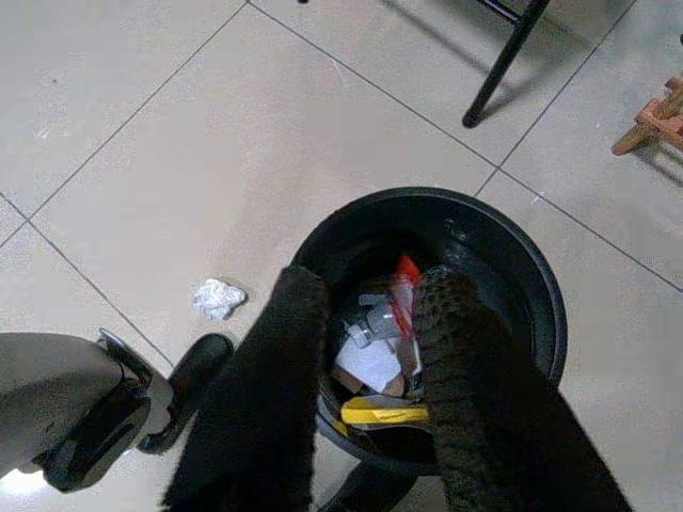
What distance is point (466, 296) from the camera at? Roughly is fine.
0.09 m.
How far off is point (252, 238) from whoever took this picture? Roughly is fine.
0.68 m.
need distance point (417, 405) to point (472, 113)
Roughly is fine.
0.47 m.
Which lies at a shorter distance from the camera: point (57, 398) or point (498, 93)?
Point (57, 398).
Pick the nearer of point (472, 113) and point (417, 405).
Point (417, 405).
